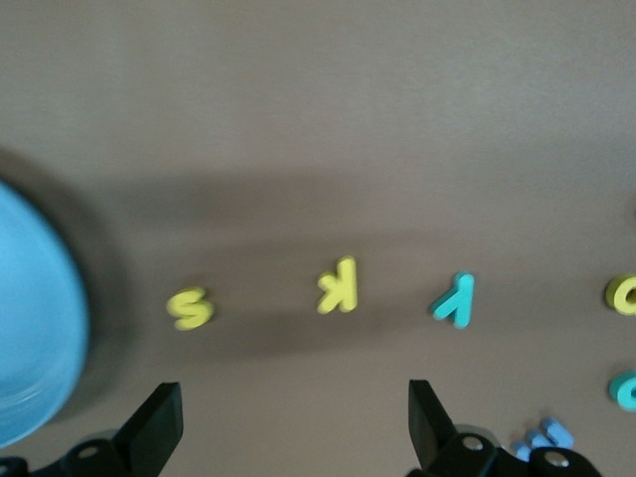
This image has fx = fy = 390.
Moving straight along its axis, the tool tip reaches the level of the blue plate at x=43, y=293 after 0.08 meters.
Aligning the claw with the blue plate at x=43, y=293 in the gripper's frame takes 0.16 meters left and 0.02 meters up.
